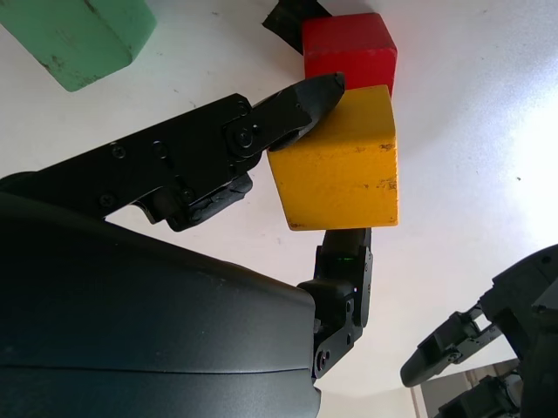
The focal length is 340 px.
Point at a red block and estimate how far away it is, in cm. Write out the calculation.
Location: (349, 51)
Edge pixels: (303, 55), (397, 55)
Span in the image = 397 − 303 = 94 px
True span ≈ 4.5 cm
Depth = focal length × true span ÷ span in the image = 340 × 4.5 ÷ 94 = 16.3 cm
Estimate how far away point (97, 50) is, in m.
0.168
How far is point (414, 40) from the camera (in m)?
0.208
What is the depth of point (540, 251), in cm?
22.3
